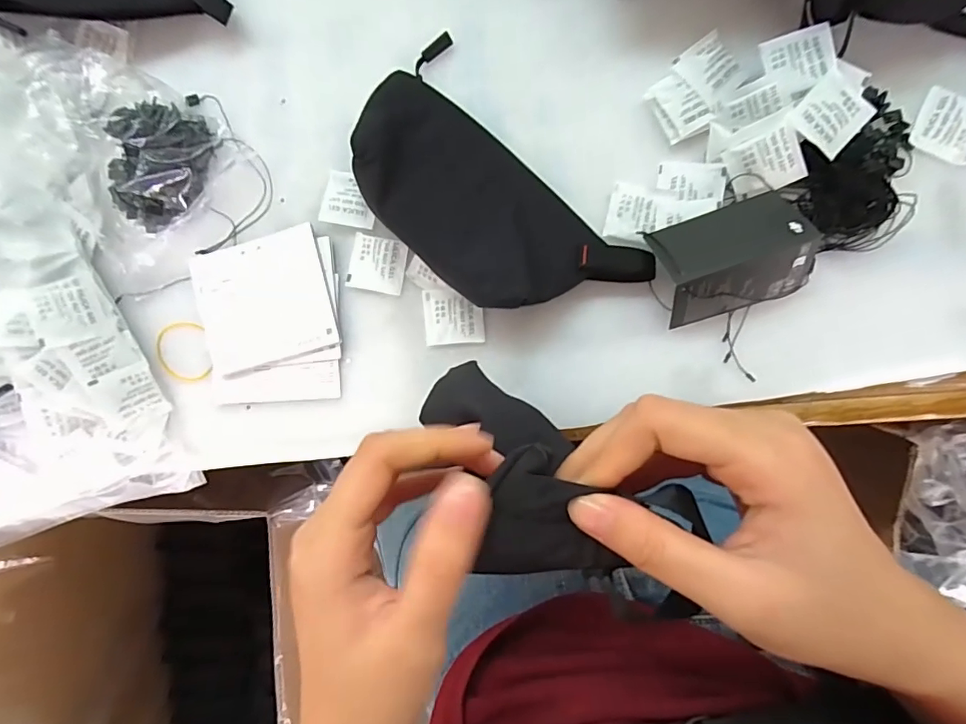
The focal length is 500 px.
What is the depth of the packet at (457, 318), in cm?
36.0
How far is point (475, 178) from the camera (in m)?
0.309
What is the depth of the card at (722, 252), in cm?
31.6
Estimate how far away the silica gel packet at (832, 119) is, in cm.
30.8
